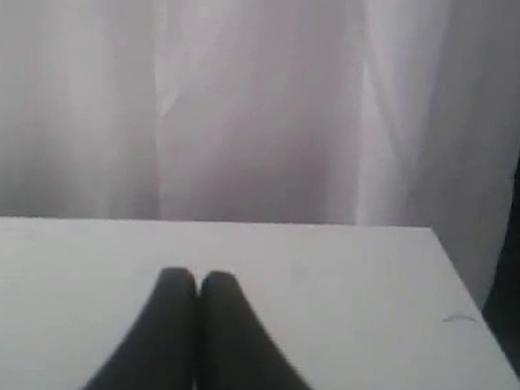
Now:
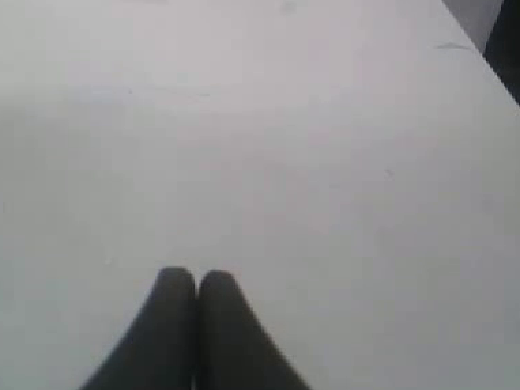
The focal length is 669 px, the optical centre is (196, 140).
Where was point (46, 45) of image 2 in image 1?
[71, 338]
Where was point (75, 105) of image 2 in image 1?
out of view
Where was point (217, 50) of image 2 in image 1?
hidden
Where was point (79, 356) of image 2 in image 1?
out of view
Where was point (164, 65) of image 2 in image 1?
hidden
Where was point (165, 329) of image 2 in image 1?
on the gripper
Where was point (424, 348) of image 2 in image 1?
out of view
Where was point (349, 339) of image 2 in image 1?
out of view
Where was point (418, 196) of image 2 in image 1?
out of view
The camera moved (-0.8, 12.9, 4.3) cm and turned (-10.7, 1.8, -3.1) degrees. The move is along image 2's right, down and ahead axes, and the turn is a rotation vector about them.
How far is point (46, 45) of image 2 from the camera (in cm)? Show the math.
In image 1: (71, 338)
Lens distortion: small
Corrected for the turn = (71, 338) rotated by (10.7, -1.8, 3.1) degrees = (47, 201)
Disparity in y = 201 - 45 = 156 px
Pixels from centre = 201 - 140 = 61 px
Depth = (focal length × move down - pixels from centre × move ahead) / disparity = (669 × 12.9 - 61 × 4.3) / 156 = (8630.1 - 262.3) / 156 = 8367.8 / 156 = 53.6 cm
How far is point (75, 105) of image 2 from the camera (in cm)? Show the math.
In image 1: out of view, so can't triangulate
Estimated depth ≈ 46.8 cm
